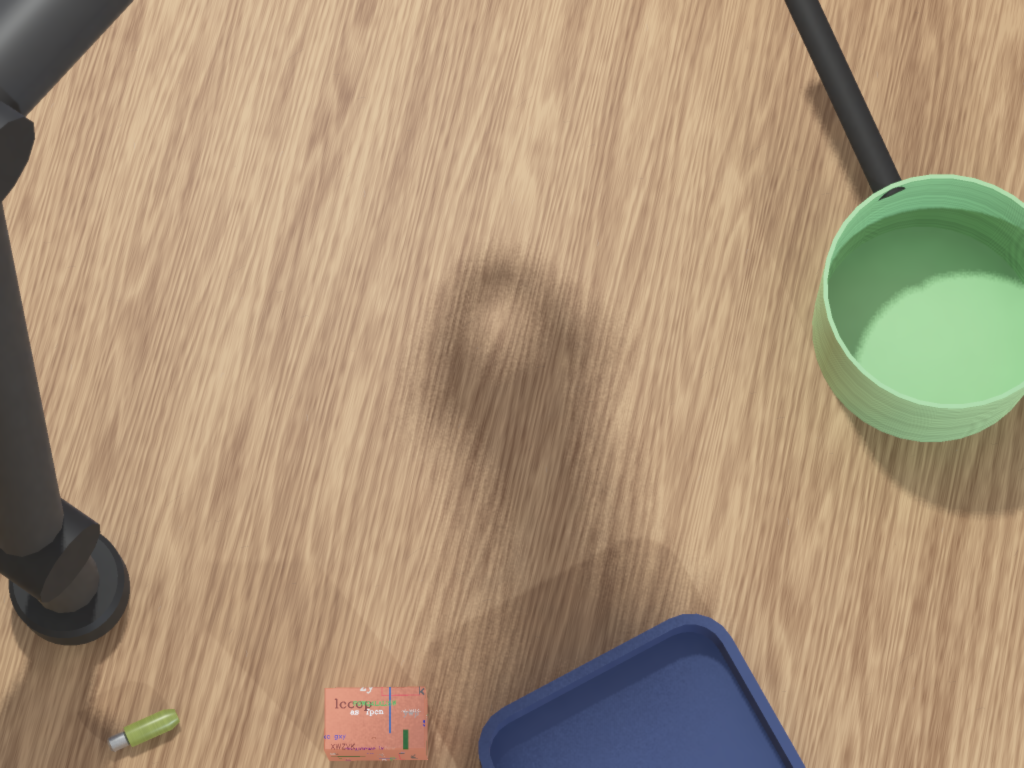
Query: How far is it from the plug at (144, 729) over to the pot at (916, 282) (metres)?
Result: 0.63 m
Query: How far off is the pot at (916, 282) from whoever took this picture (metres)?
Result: 1.87 m
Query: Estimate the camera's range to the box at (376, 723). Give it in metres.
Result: 1.74 m
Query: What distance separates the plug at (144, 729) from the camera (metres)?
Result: 1.77 m
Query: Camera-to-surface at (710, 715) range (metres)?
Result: 1.78 m
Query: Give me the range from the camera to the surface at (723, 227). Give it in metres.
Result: 1.89 m
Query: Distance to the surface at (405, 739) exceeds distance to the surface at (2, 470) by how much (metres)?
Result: 0.24 m
